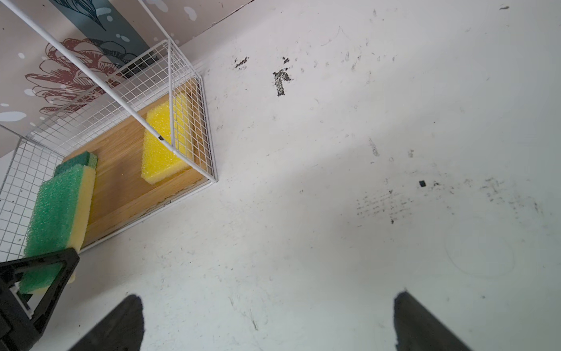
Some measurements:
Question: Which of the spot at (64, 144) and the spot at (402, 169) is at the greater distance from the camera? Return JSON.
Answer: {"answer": "spot at (64, 144)"}

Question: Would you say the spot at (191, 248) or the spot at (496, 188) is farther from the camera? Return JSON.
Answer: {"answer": "spot at (191, 248)"}

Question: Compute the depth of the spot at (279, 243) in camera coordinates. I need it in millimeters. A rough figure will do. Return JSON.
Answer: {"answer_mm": 272}

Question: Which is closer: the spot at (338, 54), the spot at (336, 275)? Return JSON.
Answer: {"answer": "spot at (336, 275)"}

